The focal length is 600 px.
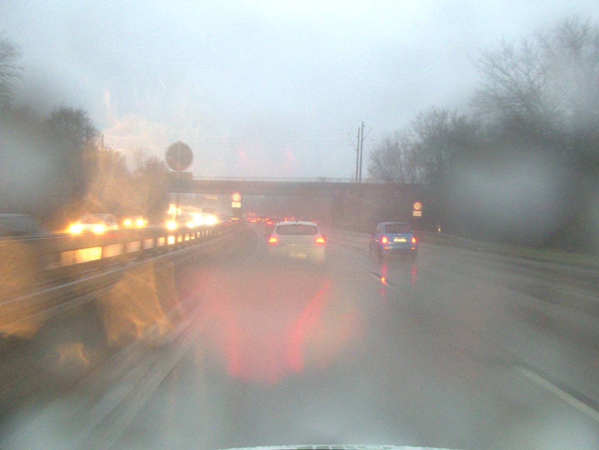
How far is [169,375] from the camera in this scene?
6.39m

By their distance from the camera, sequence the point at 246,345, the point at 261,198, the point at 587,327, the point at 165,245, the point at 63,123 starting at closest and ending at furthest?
the point at 246,345 < the point at 165,245 < the point at 587,327 < the point at 261,198 < the point at 63,123

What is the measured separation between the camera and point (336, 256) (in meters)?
16.3

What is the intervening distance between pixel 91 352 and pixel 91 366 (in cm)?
55

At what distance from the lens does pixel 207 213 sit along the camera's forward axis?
49.9 meters

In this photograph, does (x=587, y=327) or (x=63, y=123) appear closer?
(x=587, y=327)

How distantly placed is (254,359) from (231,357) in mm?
329

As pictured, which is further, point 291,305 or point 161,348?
point 291,305

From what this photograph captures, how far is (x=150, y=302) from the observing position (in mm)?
10471

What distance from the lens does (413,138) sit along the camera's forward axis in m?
50.0

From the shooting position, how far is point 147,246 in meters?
12.4

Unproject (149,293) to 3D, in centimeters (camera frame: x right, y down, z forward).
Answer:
(-286, 123, 1163)

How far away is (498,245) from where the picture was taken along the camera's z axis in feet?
125

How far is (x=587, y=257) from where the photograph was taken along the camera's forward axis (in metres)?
22.0

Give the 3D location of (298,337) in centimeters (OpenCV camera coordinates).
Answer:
(-3, 283, 1608)

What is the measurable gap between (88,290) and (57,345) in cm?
103

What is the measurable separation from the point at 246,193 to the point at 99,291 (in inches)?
1675

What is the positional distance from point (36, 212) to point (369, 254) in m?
35.9

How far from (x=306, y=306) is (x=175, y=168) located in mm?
5002

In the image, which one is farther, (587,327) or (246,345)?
(587,327)

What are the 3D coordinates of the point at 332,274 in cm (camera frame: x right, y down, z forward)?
(88, 126, 1633)

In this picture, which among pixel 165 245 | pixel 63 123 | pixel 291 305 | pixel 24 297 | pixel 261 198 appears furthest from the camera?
pixel 63 123

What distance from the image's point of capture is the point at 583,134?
21.9 m
